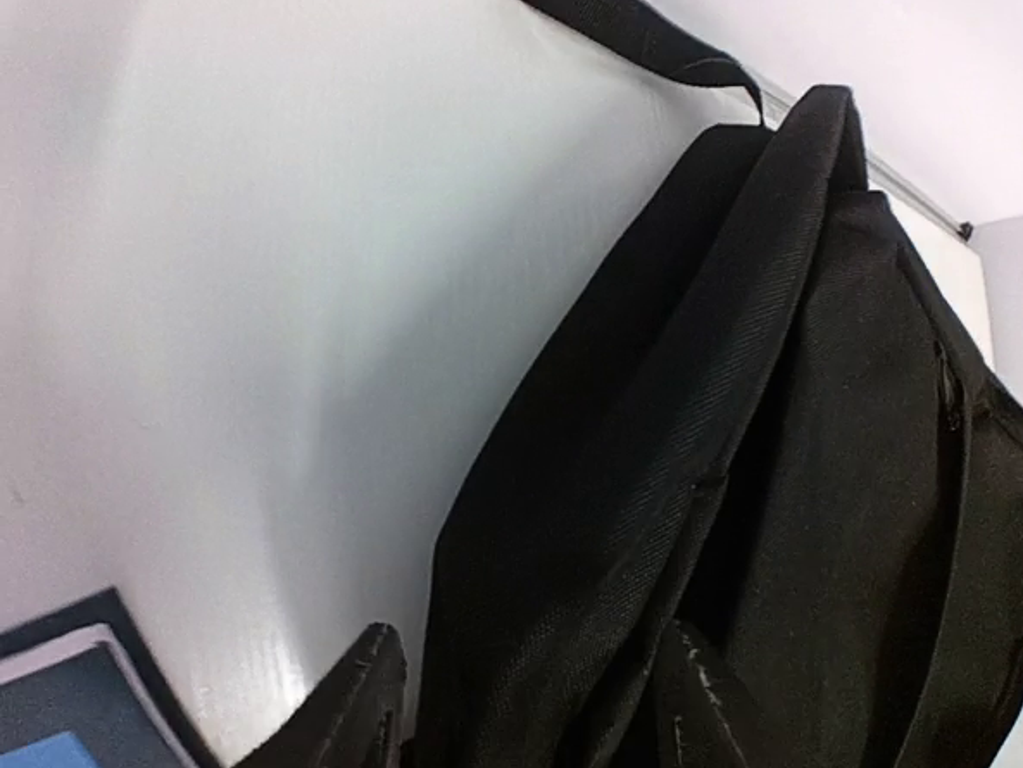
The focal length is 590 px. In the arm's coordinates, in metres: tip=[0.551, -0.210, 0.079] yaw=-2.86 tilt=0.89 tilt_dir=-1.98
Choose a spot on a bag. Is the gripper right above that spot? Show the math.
Bag: pixel (692, 458)
Going straight down, the gripper lands at: (539, 645)
Offset right in the image ≈ 0.029 m
Offset up in the image ≈ 0.033 m
Image right, in the arm's axes = (cos(yaw), sin(yaw)) = (cos(-2.86), sin(-2.86)) = (-0.961, -0.278)
Image up, in the arm's axes = (-sin(yaw), cos(yaw)) = (0.278, -0.961)
Move = offset right × image right + offset up × image up = 0.029 × (-0.961, -0.278) + 0.033 × (0.278, -0.961) = (-0.019, -0.040) m
Target = tip + move = (0.551, -0.210) + (-0.019, -0.040) = (0.532, -0.250) m
Length of the move = √((-0.019)² + (-0.040)²) = 0.044 m
Lined up (within 0.02 m)? 0.044 ≥ 0.02, so no
